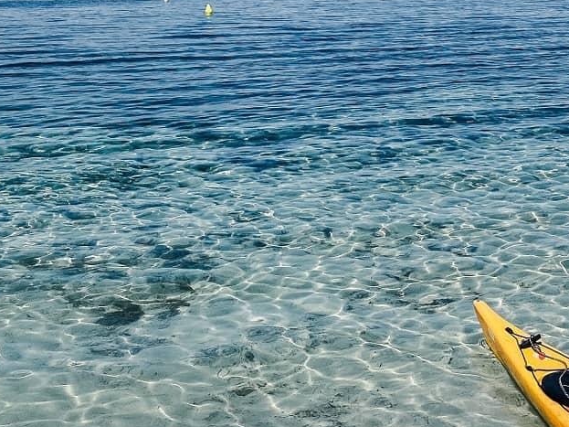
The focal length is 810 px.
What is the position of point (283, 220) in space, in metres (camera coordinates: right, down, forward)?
(-0.01, 0.15, 16.73)

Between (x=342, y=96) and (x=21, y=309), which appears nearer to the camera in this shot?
(x=21, y=309)

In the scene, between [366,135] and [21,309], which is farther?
[366,135]

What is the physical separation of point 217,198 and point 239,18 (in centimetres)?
5794

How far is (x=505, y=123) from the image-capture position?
25010mm

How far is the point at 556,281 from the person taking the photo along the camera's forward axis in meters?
13.1

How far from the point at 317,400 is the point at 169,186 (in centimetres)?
1011

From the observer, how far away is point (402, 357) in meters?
11.1

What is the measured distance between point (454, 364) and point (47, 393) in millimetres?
5399

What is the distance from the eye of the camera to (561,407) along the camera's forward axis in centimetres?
855

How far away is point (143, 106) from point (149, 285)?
54.4 ft

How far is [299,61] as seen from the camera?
41225 millimetres

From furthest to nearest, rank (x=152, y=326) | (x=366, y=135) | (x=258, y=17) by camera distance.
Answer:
(x=258, y=17) → (x=366, y=135) → (x=152, y=326)

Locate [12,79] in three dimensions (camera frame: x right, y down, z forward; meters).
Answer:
(-11.58, -5.70, 36.36)

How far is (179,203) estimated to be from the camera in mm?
18003

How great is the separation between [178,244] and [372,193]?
4.94 metres

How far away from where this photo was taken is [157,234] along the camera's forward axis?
1604cm

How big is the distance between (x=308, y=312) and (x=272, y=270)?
1815 mm

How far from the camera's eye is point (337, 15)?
77.2m

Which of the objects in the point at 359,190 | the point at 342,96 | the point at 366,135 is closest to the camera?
the point at 359,190

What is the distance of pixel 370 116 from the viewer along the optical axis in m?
26.8

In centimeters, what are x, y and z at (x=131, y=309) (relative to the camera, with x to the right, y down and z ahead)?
(-239, 151, 1285)

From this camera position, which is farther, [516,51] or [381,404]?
[516,51]
